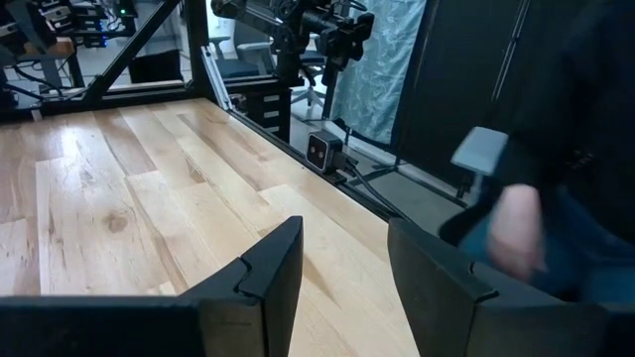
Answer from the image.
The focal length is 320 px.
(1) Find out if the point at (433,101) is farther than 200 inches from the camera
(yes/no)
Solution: no
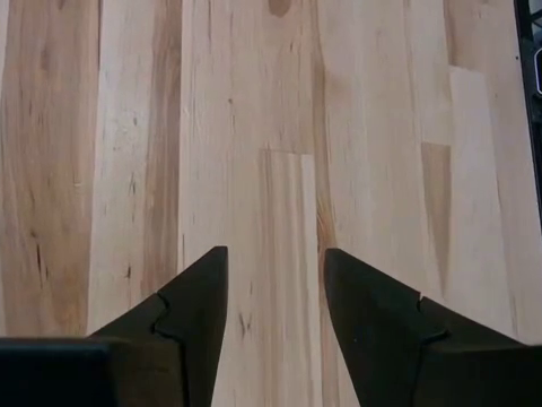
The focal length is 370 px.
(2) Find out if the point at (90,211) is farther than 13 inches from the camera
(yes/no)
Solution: no
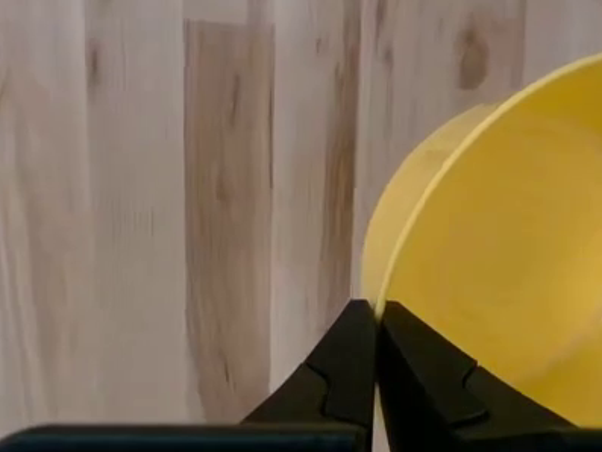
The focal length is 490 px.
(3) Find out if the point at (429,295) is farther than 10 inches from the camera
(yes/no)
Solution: no
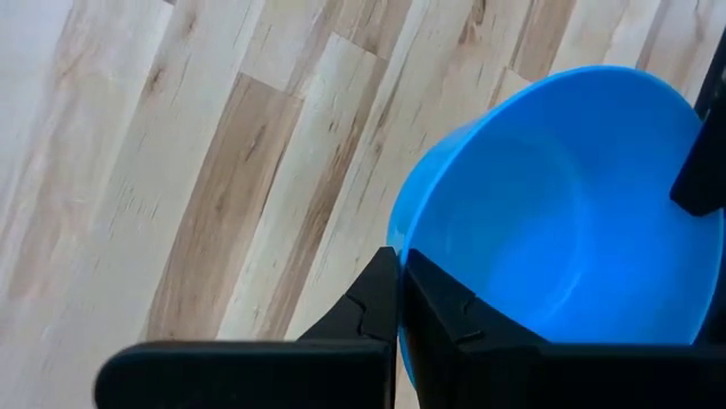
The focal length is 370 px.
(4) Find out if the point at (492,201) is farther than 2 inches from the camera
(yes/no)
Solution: yes
